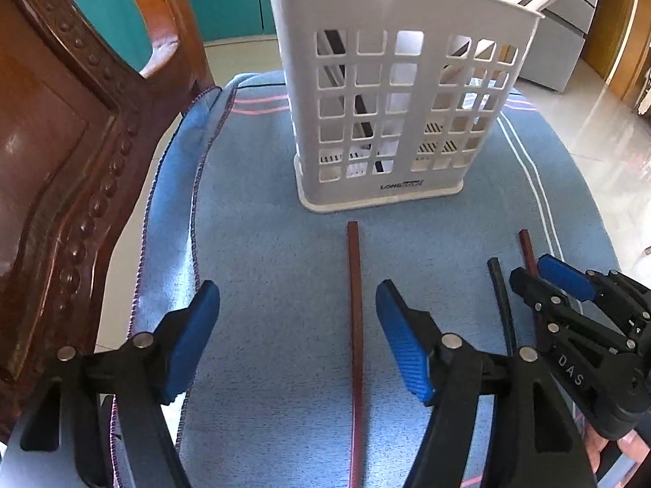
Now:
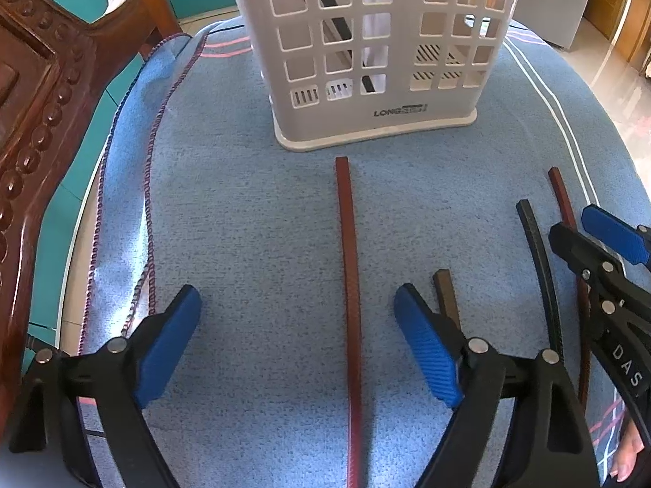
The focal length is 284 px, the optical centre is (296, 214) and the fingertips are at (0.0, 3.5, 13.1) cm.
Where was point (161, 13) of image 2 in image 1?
[198, 63]
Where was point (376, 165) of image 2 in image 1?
[379, 229]
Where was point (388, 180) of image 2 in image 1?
[387, 241]
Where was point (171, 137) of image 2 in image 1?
[211, 190]
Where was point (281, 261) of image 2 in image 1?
[303, 301]
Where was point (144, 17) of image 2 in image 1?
[187, 72]
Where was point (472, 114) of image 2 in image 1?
[459, 185]
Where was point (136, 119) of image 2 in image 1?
[175, 165]
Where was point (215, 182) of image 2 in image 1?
[252, 235]
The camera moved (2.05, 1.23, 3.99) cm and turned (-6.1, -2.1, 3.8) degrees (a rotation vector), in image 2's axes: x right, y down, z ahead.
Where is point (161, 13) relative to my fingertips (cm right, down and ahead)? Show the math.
Same point in image 1: (198, 63)
Lens distortion: too large to triangulate
Estimated depth ≈ 16.4 cm
Right of the camera ≈ -10.7 cm
Down from the camera ≈ -15.9 cm
Offset = (right, down, depth) - fingertips = (-10.7, -15.9, 16.4) - (0.0, 3.5, 13.1) = (-10.7, -19.4, 3.3) cm
Would the fingertips close on that exact spot? no
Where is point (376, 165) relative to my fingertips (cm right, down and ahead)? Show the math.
Same point in image 1: (379, 229)
Lens distortion: small
Without the rotation = (379, 229) rotated by (6.1, 2.1, -3.8) degrees = (390, 193)
Shift in y = 193 - 165 = 28 px
Pixels from centre = 193 - 214 = -21 px
Depth = (focal length · move down - pixels from centre · move ahead) / shift = (284 · 1.23 - (-21) · 3.99) / 28 = (349.32 - (-83.79)) / 28 = 433.11 / 28 = 15.5 cm
Right of the camera = (x - centre x) · depth / focal length = (376 - 296) · 15.5 / 284 = 4.4 cm
Down from the camera = (y - centre y) · depth / focal length = (165 - 214) · 15.5 / 284 = -2.7 cm
Offset = (right, down, depth) - fingertips = (4.4, -2.7, 15.5) - (0.0, 3.5, 13.1) = (4.4, -6.2, 2.4) cm
Would the fingertips close on that exact spot? no
